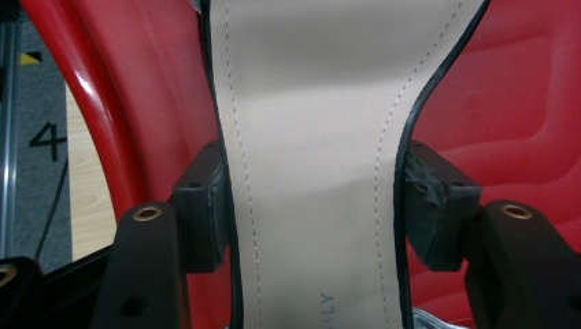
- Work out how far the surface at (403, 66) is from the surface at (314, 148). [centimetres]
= 3.1
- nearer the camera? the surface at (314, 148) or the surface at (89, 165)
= surface at (314, 148)
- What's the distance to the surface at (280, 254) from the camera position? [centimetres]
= 8.4
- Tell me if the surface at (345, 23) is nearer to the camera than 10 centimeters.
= Yes
